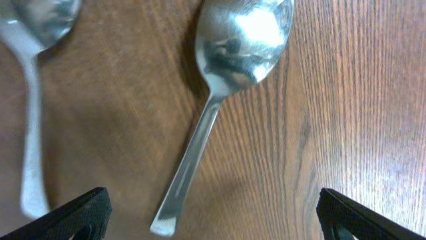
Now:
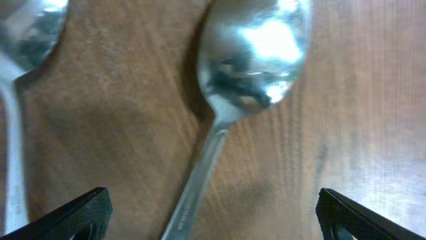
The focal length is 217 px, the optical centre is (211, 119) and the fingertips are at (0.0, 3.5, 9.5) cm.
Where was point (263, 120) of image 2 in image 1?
[252, 97]
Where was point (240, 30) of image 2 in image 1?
[232, 16]
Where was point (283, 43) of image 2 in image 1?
[270, 30]
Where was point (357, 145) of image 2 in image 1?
[338, 124]
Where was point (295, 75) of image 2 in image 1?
[278, 57]
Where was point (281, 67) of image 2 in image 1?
[267, 50]
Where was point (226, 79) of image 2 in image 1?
[220, 58]
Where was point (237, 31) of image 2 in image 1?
[229, 16]
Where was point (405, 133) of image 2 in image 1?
[379, 113]
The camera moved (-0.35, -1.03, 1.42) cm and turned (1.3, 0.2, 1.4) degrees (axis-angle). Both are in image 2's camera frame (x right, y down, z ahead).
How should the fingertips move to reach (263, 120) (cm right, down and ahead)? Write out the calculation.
Same point in image 1: (252, 97)
Lens distortion: small
Without the rotation = (252, 97) rotated by (-1.3, -0.2, -1.4) degrees = (251, 101)
Parallax in y = 101 - 120 = -19 px
Pixels from centre = 101 - 119 = -18 px
Depth = (focal length · move down - pixels from centre · move ahead) / parallax = (217 · (-1.03) - (-18) · 1.42) / (-19) = (-223.51 - (-25.56)) / (-19) = -197.95 / (-19) = 10.4 cm
Right of the camera = (x - centre x) · depth / focal length = (263 - 211) · 10.4 / 217 = 2.5 cm
Down from the camera = (y - centre y) · depth / focal length = (120 - 119) · 10.4 / 217 = 0.0 cm
Offset = (right, down, depth) - fingertips = (2.5, 0.0, 10.4) - (0.0, 3.5, 9.5) = (2.5, -3.5, 0.9) cm
Between the fingers? no
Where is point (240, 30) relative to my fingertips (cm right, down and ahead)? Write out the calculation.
Same point in image 1: (232, 16)
Lens distortion: small, but the shift is too small to rely on once the turn is undone
Depth by eye ≈ 8.6 cm
Right of the camera = (x - centre x) · depth / focal length = (240 - 211) · 8.6 / 217 = 1.1 cm
Down from the camera = (y - centre y) · depth / focal length = (30 - 119) · 8.6 / 217 = -3.5 cm
Offset = (right, down, depth) - fingertips = (1.1, -3.5, 8.6) - (0.0, 3.5, 9.5) = (1.1, -7.0, -0.9) cm
Between the fingers? no
